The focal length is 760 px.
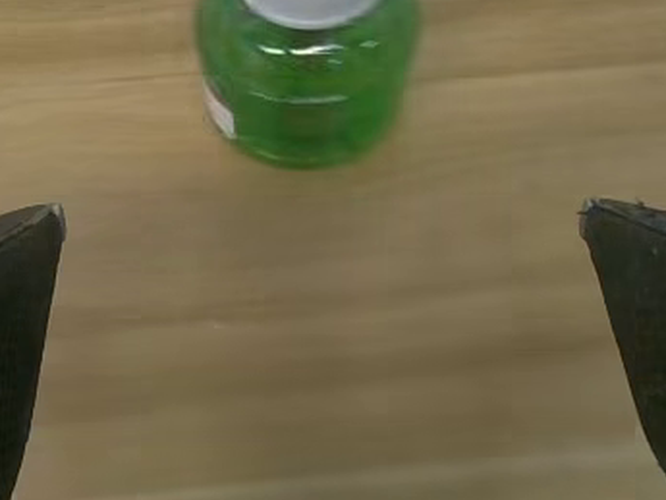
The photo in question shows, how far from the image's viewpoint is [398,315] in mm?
143

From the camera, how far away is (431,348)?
0.139 m

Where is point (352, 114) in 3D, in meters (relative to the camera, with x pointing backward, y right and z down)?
(-0.142, 0.003, -0.025)

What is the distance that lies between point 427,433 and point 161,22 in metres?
0.105

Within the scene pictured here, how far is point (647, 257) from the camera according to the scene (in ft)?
0.296

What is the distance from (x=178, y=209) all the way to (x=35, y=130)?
0.037m

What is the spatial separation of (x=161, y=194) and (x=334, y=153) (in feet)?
0.117

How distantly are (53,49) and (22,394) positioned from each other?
0.346 feet

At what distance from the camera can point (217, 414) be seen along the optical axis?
0.131 metres

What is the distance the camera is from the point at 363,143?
15.4cm

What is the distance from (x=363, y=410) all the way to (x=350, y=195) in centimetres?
4.3

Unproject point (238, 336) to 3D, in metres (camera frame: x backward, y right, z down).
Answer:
(-0.139, -0.017, 0.015)

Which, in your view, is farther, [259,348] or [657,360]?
[259,348]

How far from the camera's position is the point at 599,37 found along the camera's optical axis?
172 mm

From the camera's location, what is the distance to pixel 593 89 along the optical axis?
0.546 feet

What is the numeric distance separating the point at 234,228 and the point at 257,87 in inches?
1.17

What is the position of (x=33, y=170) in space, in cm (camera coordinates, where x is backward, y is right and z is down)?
(-15.1, -6.1, -1.6)

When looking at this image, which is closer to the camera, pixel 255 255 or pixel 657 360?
pixel 657 360

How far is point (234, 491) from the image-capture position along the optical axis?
0.412 feet

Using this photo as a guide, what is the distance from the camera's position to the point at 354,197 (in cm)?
15.4
